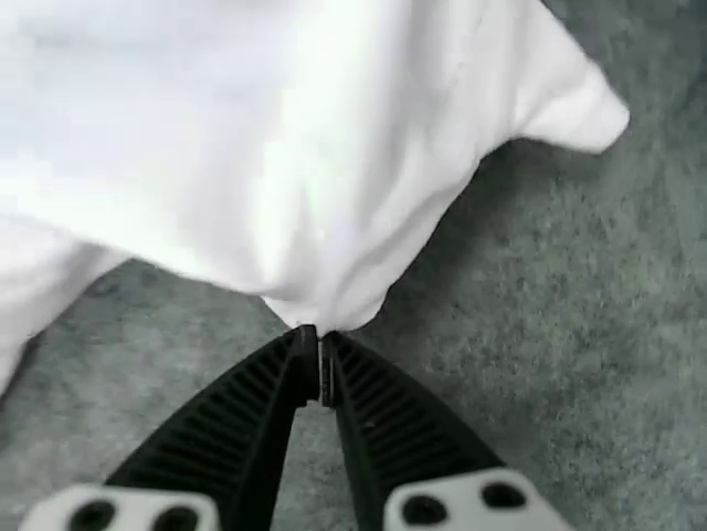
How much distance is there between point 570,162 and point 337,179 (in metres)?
0.09

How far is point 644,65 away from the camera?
17.6 cm

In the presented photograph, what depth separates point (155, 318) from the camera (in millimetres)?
158

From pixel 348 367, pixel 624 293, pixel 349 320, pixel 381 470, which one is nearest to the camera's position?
pixel 381 470

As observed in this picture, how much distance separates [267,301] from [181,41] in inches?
3.01

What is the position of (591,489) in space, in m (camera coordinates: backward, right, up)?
(-0.176, 0.087, -0.080)

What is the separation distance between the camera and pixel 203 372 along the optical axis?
160 millimetres

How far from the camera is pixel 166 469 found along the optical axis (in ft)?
0.27

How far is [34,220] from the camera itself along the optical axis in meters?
0.14

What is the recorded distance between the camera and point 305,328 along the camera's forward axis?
129mm

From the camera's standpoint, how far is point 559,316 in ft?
0.57

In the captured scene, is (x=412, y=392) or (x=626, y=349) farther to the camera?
(x=626, y=349)

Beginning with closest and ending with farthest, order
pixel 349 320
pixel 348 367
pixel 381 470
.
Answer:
pixel 381 470 < pixel 348 367 < pixel 349 320

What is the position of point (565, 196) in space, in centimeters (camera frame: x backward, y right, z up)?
(-17.4, 7.7, 2.1)

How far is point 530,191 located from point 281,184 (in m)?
0.09

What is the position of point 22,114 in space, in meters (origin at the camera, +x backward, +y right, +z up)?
(-0.137, -0.086, 0.039)

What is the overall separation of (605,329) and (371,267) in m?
0.09

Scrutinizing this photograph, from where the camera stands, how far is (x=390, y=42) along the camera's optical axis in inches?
5.09

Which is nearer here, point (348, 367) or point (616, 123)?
point (348, 367)

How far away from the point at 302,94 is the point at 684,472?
0.19 metres

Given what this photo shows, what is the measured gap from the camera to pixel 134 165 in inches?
5.31

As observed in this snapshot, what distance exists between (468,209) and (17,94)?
0.14 m

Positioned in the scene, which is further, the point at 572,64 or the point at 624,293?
the point at 624,293
